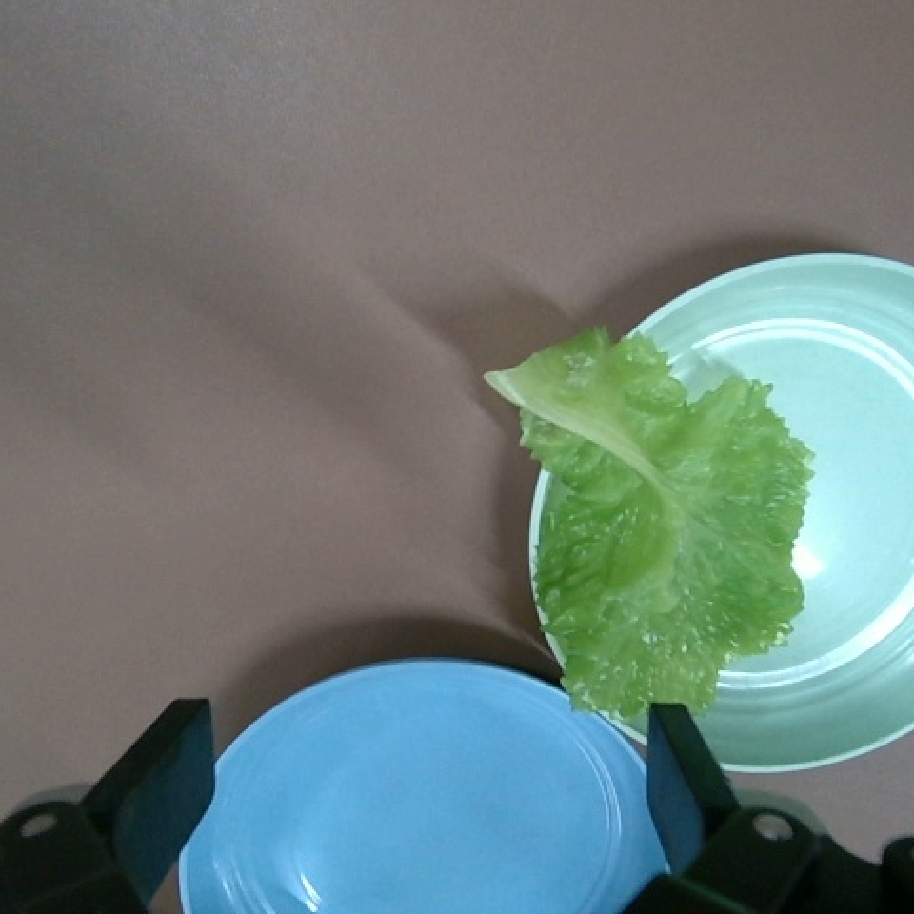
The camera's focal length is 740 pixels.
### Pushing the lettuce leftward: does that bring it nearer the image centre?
yes

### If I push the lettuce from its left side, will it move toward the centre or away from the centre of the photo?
away from the centre

